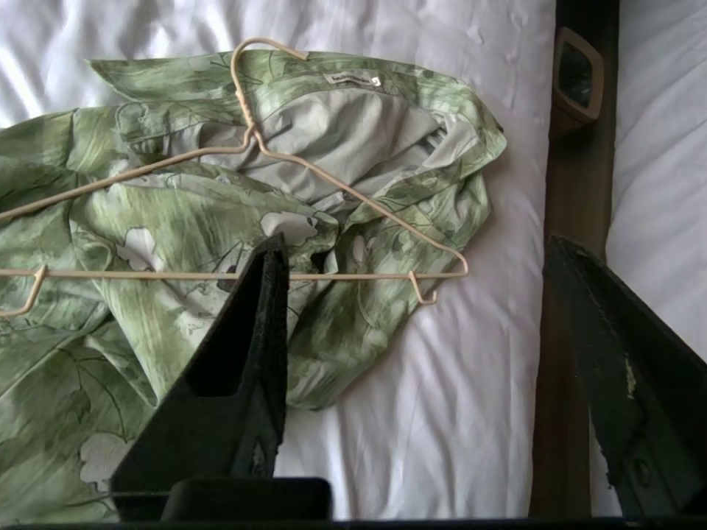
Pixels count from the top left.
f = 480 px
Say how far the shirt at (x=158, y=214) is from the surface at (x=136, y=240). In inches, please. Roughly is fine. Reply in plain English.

The shirt at (x=158, y=214) and the surface at (x=136, y=240) are 1 inch apart.

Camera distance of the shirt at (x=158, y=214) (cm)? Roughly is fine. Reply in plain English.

The estimated depth of the shirt at (x=158, y=214) from the camera is 33 centimetres.

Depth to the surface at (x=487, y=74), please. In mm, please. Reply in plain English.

The surface at (x=487, y=74) has a depth from the camera of 554 millimetres.

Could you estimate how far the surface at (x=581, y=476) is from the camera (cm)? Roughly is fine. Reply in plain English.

The surface at (x=581, y=476) lies at roughly 98 centimetres from the camera.

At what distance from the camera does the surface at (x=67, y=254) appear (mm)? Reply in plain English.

The surface at (x=67, y=254) is at a depth of 314 millimetres.

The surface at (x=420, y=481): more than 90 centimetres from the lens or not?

No.

